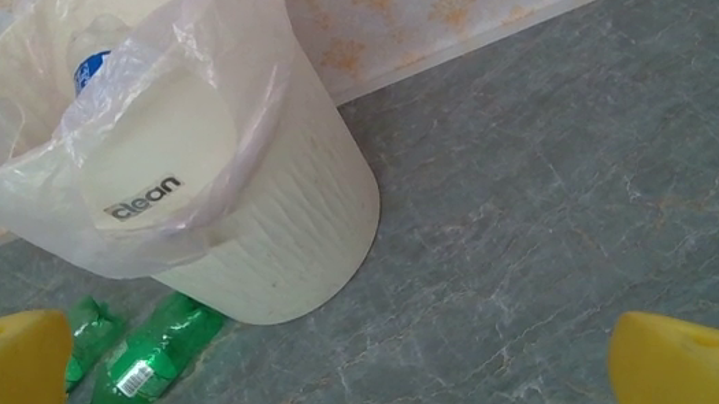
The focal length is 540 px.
The thin plastic bag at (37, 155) — how far ahead of the fingertips along the approach axis in mm?

181

how much do we shift the wrist sideways to center the fingers on the thin plastic bag
Report lengths in mm. Positive means right.

-161

